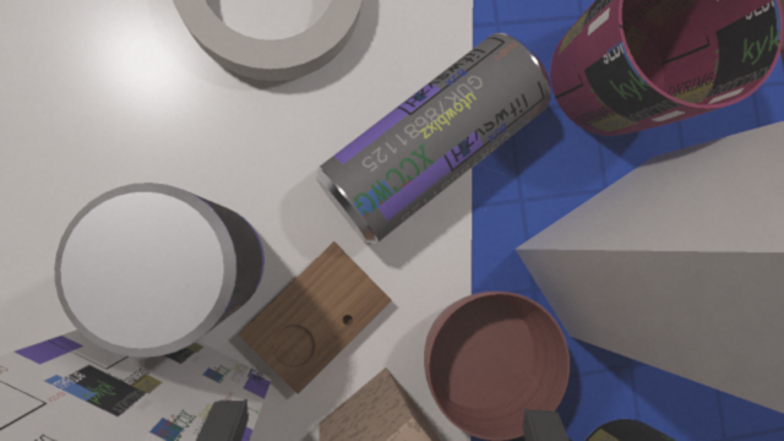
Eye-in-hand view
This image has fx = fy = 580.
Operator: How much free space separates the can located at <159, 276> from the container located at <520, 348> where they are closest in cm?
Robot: 9.8 centimeters.
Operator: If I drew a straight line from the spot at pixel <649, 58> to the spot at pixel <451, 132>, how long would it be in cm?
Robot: 16.5 centimeters.
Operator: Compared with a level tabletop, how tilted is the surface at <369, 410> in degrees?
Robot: 90 deg.
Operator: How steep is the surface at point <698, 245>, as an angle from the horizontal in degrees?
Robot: 90 deg.
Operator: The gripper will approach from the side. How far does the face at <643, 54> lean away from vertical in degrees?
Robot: 90 deg.
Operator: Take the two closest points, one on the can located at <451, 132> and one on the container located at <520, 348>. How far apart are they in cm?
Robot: 5.3 centimeters.
